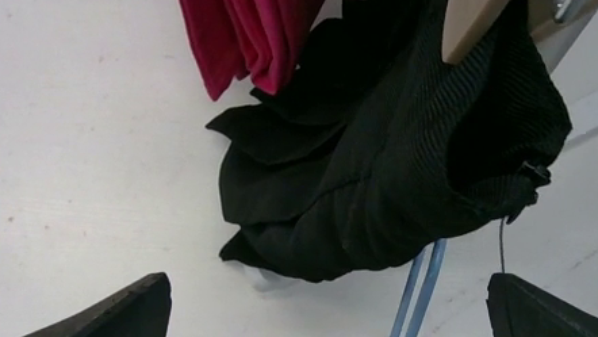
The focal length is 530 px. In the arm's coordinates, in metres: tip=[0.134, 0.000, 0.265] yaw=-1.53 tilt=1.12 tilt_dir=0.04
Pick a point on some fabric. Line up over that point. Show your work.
Fabric: at (444, 134)
Going straight down, the gripper lands at: (331, 331)
Offset right in the image ≈ 0.024 m
Offset up in the image ≈ 0.021 m
Image right, in the arm's axes = (cos(yaw), sin(yaw)) = (cos(-1.53), sin(-1.53)) = (0.041, -0.999)
Image up, in the arm's axes = (-sin(yaw), cos(yaw)) = (0.999, 0.041)
Move = offset right * image right + offset up * image up = 0.024 * (0.041, -0.999) + 0.021 * (0.999, 0.041) = (0.022, -0.023) m
New position = tip + move = (0.134, 0.000) + (0.022, -0.023) = (0.156, -0.023) m
Distance to move = sqrt(0.022^2 + (-0.023)^2) = 0.032 m
Lined up to begin with (within 0.02 m)? 0.032 >= 0.02, so no
